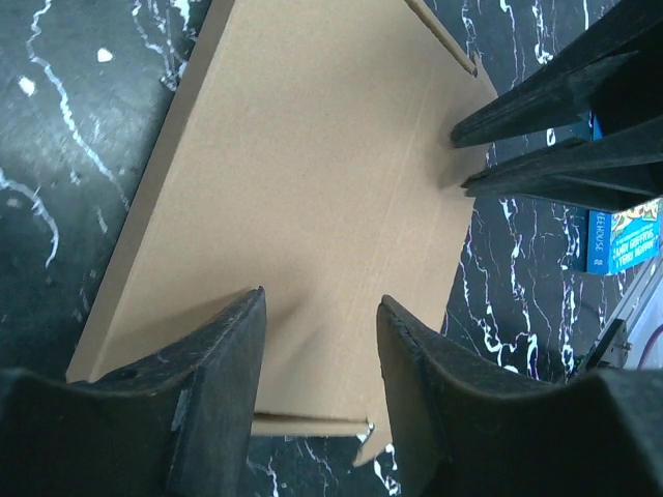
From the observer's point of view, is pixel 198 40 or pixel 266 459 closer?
pixel 198 40

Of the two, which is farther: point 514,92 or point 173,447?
point 514,92

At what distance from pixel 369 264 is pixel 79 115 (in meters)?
0.13

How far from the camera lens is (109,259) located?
14.9cm

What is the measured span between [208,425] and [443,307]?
6.67 inches

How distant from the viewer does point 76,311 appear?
144 mm

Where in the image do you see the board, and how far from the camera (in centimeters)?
(300,167), 15.9 centimeters

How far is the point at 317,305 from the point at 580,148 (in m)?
0.12

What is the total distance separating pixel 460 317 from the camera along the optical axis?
0.29 metres

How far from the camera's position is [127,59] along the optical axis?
146 mm

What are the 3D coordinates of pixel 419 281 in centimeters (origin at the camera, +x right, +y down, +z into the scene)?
(4.9, 1.5, 21.0)

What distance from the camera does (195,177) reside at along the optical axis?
13.3 cm

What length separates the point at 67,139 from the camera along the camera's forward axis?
13.7 cm

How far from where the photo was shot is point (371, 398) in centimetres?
19.7

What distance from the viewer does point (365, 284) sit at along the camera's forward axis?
0.19m

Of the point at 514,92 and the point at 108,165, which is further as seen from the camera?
the point at 514,92

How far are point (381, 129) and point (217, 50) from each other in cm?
8.0

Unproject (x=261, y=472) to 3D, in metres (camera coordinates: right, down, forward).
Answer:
(-0.031, 0.110, 0.201)
